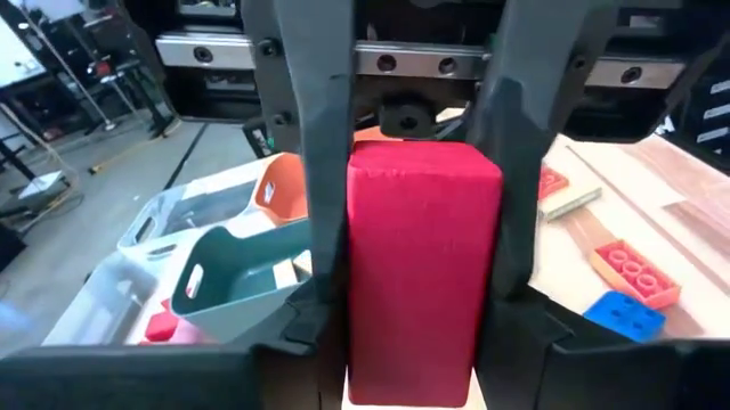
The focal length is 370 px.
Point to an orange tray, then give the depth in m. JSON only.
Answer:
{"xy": [280, 187], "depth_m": 0.563}

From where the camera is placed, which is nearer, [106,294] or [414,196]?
[414,196]

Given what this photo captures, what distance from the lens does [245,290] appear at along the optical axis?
0.46m

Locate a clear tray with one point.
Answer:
[149, 228]

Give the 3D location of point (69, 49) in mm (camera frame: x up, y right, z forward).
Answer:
(1837, -3448, 4206)

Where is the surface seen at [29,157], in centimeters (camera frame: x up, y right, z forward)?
(60.6, -401.5, 432.3)

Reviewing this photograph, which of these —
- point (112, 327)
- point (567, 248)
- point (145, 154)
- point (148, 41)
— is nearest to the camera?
point (148, 41)

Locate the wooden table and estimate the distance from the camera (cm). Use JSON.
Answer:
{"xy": [673, 205], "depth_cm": 38.4}

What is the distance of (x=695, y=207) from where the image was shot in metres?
0.37

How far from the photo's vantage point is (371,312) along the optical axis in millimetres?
81

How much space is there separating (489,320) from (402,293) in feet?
0.06

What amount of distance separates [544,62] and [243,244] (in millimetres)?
444

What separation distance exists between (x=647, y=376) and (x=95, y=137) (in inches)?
235.22

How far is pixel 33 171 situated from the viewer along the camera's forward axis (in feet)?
12.95

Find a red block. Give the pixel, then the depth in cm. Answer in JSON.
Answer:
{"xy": [422, 268], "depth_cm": 7.7}

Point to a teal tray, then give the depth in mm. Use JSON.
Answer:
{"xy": [234, 284], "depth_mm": 474}

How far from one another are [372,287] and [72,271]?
308.3cm

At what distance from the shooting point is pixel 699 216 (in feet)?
1.19

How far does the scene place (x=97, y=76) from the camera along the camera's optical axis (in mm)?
4000

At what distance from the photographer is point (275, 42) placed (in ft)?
0.34

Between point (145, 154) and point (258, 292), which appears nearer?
point (258, 292)

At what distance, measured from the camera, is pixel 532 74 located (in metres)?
0.09
